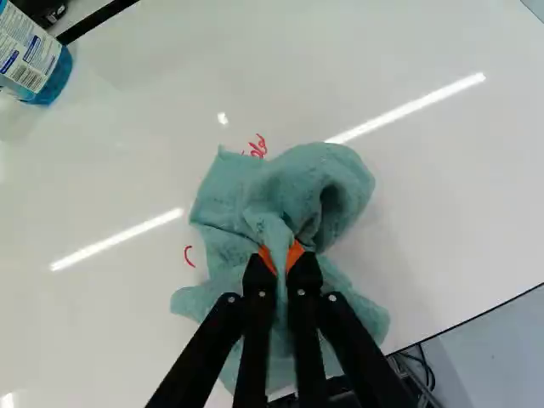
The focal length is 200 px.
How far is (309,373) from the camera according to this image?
0.280ft

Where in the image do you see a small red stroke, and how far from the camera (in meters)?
(186, 258), 0.226 meters

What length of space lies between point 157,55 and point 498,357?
1.45 metres

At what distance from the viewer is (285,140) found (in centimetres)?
23.9

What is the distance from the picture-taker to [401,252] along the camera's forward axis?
19.6 cm

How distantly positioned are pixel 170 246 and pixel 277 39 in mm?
300

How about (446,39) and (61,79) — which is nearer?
(446,39)

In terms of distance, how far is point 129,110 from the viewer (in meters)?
0.28

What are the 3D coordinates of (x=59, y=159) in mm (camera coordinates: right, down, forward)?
(-319, -76, 284)

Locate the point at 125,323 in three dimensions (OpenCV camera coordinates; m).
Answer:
(-0.171, 0.124, 0.221)

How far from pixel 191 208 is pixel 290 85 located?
0.19 meters

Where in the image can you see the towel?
(297, 183)

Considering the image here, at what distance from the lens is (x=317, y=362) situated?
0.295 feet

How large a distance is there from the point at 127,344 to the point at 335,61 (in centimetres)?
40.6

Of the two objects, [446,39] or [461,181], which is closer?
[461,181]

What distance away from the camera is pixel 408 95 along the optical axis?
226 millimetres

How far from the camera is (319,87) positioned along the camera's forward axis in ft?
0.81

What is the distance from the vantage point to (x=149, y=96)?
0.28 meters

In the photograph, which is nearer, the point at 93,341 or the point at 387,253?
the point at 387,253
